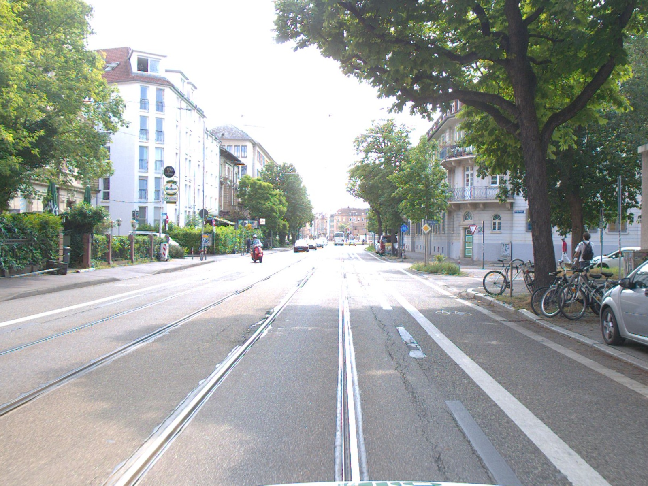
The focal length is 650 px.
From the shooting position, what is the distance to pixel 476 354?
8902 mm

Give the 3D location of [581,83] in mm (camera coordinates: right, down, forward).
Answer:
(6760, -3993, 16857)

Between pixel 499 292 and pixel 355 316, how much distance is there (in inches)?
265

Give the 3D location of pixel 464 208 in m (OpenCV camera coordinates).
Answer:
(11.22, -2.60, 51.72)

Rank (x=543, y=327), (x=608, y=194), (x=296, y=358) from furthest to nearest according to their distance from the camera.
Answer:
(x=608, y=194) → (x=543, y=327) → (x=296, y=358)

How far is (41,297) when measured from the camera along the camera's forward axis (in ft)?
58.0

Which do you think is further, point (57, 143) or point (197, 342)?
point (57, 143)

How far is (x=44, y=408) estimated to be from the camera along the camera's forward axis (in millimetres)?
5921

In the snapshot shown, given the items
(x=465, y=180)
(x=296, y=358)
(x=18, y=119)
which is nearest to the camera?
(x=296, y=358)

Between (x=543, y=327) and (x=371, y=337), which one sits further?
(x=543, y=327)

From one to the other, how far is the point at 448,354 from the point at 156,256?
32901 millimetres

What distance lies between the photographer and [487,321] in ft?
42.0

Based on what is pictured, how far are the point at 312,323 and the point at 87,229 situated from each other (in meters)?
20.4

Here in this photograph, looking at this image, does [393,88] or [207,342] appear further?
[393,88]

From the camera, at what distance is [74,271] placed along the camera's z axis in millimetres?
26617

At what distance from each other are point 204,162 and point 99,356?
240 feet

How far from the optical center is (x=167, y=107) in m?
63.6

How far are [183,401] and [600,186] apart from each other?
89.5ft

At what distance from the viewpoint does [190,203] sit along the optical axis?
73642 millimetres

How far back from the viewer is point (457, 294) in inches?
790

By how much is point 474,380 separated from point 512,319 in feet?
21.5

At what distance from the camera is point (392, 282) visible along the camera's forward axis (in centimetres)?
2476

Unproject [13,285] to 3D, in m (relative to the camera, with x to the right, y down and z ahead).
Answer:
(-9.15, 1.20, 19.81)
